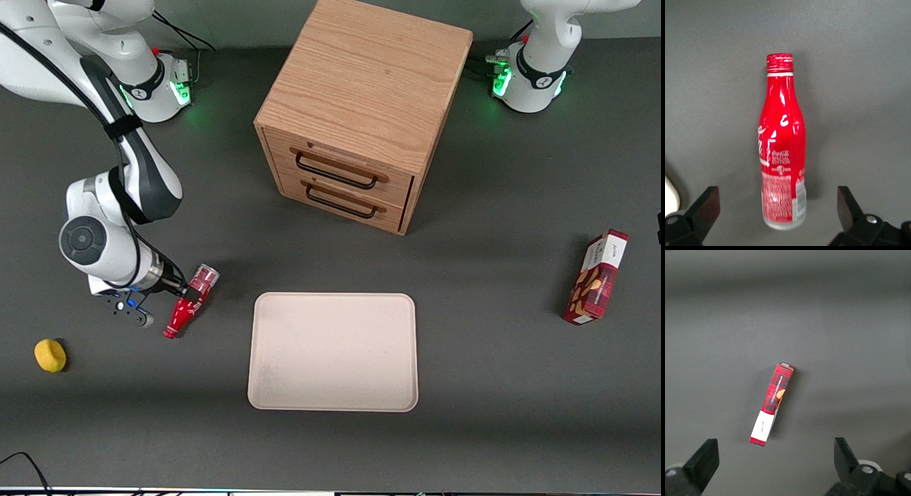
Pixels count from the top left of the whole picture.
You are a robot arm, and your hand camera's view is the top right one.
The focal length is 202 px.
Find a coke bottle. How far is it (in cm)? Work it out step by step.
Position in the image: (782, 152)
Opposite edges: (781, 53), (782, 229)
Span in pixels = √((782 - 781)² + (229 - 53)²) = 176 px
Actual span ≈ 18.4 cm
Distance from the camera = focal length · actual span / span in pixels = 202 · 18.4 / 176 = 21.1 cm
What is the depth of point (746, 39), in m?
0.224
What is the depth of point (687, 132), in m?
0.245
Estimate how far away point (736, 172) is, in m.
0.256
